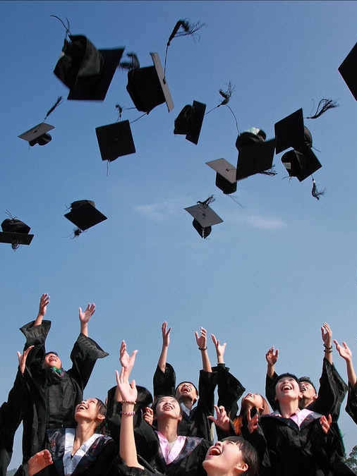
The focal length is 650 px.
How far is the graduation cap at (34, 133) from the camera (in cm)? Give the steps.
Edge pixels: (26, 142), (53, 126)
True size ≈ 32.0 cm
Size in the image = √((53 - 26)² + (142 - 126)²) = 31 px
Distance = focal length · true size / size in the image = 650 · 32.0 / 31 = 671.0 cm
